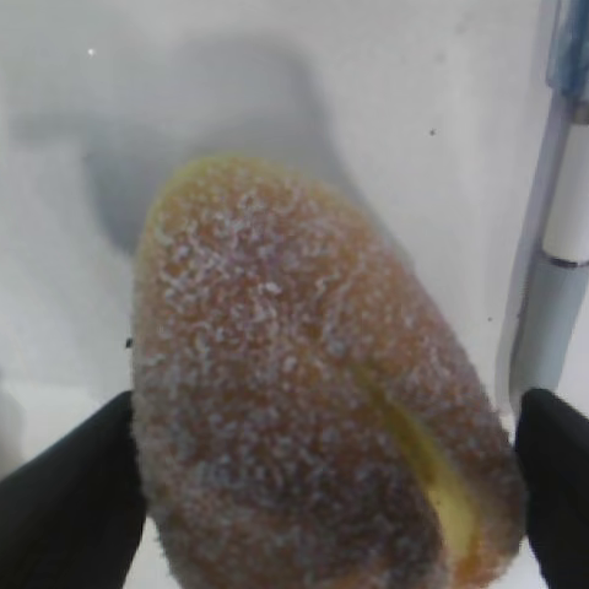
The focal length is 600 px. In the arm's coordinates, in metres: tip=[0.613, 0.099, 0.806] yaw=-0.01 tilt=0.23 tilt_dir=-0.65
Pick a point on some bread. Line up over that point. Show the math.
Bread: pixel (324, 447)
Going straight down, the gripper lands at: (313, 353)
Offset right in the picture ≈ -0.007 m
Offset up in the picture ≈ 0.025 m (measured parallel to the ground, though from here the point appears below the landing spot)
Picture right, in the arm's axes = (cos(yaw), sin(yaw)) = (cos(-0.01), sin(-0.01)) = (1.000, -0.010)
Picture up, in the arm's axes = (-sin(yaw), cos(yaw)) = (0.010, 1.000)
Move = offset right × picture right + offset up × picture up = -0.007 × (1.000, -0.010) + 0.025 × (0.010, 1.000) = (-0.007, 0.025) m
Target = tip + move = (0.613, 0.099) + (-0.007, 0.025) = (0.606, 0.124) m
Distance to move = √((-0.007)² + 0.025²) = 0.026 m
Lined up to begin with (within 0.02 m)? 0.026 ≥ 0.02, so no
